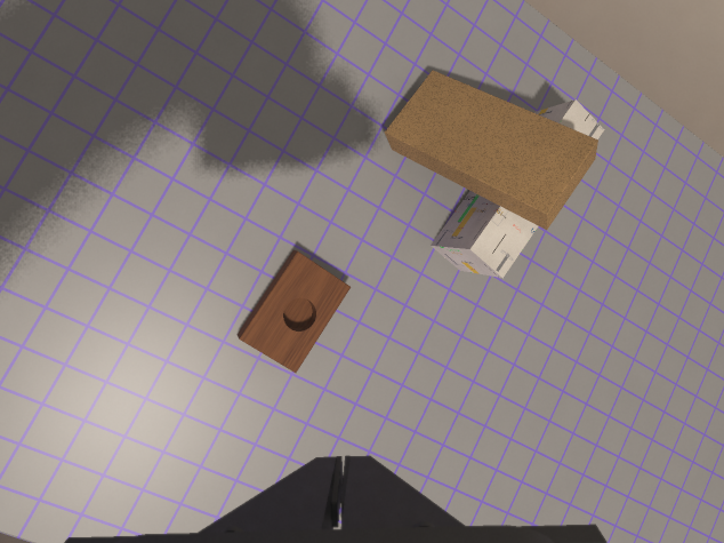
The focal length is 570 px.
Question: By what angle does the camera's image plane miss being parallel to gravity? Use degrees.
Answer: 72 deg

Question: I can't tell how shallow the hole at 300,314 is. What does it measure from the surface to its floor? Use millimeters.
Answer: 13mm

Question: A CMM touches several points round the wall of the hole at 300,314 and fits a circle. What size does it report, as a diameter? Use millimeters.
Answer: 23mm

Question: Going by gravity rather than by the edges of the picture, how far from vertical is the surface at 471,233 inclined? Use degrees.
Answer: 0 deg

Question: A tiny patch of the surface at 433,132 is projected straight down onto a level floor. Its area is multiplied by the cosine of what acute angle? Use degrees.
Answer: 42 deg

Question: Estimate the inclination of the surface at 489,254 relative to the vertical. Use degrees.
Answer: 90 deg

